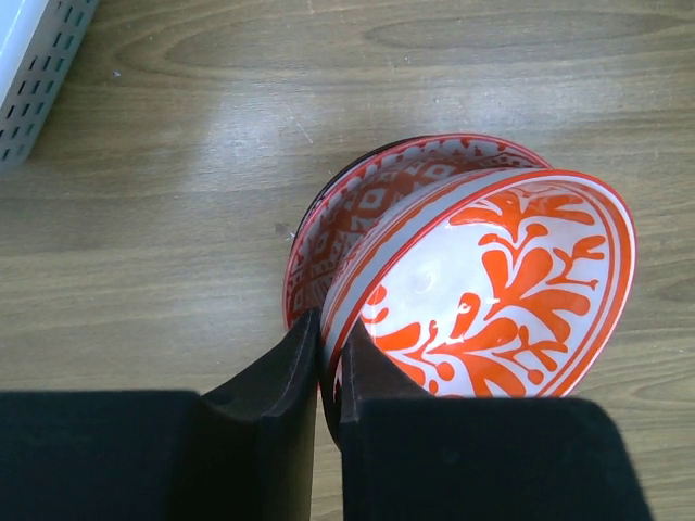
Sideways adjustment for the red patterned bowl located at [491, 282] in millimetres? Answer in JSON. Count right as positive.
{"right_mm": 62}
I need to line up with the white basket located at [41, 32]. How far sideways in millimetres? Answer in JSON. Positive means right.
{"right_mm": -105}
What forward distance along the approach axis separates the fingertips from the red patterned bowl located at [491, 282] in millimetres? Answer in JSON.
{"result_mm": 22}
